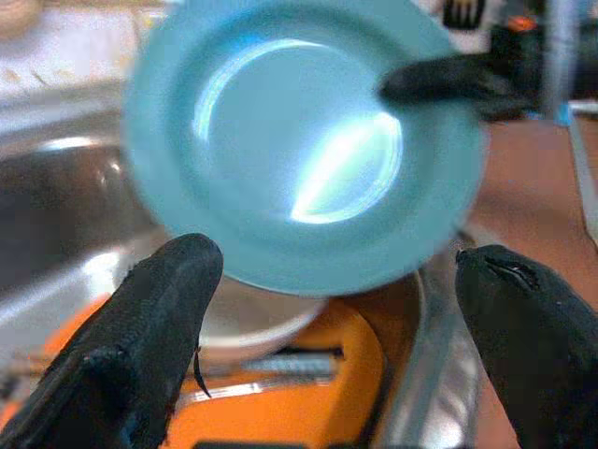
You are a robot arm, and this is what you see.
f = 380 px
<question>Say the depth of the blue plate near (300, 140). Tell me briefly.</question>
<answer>Looks like 249 mm.</answer>
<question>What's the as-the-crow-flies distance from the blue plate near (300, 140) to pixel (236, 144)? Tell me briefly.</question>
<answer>Straight line: 42 mm.</answer>
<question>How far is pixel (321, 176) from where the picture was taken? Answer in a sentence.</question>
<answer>Pixel (321, 176) sits about 245 mm away.</answer>
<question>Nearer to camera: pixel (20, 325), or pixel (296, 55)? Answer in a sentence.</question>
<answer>That would be pixel (296, 55).</answer>
